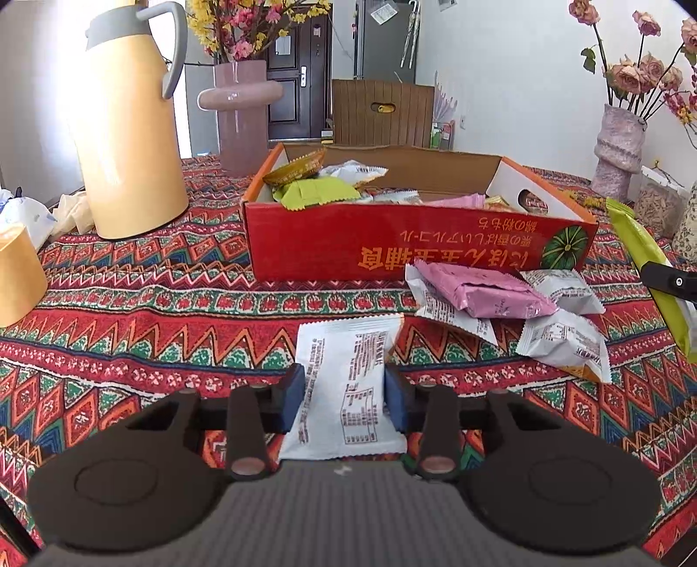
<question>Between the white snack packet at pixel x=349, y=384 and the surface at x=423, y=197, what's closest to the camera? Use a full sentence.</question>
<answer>Looking at the white snack packet at pixel x=349, y=384 and the surface at x=423, y=197, the camera sits closer to the white snack packet at pixel x=349, y=384.</answer>
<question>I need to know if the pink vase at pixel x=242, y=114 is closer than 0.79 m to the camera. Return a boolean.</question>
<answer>True</answer>
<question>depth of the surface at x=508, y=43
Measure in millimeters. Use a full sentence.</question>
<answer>The z-distance from the camera to the surface at x=508, y=43 is 1070 mm.</answer>
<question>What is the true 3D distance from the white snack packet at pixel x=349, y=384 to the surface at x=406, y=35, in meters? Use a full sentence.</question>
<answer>distance from the white snack packet at pixel x=349, y=384 to the surface at x=406, y=35 is roughly 3.248 m</answer>
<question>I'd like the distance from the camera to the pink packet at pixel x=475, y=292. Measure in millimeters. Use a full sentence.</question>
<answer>The camera is separated from the pink packet at pixel x=475, y=292 by 196 mm.</answer>
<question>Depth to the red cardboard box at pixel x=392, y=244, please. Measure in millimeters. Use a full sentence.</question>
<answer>The red cardboard box at pixel x=392, y=244 lies at roughly 246 mm from the camera.</answer>
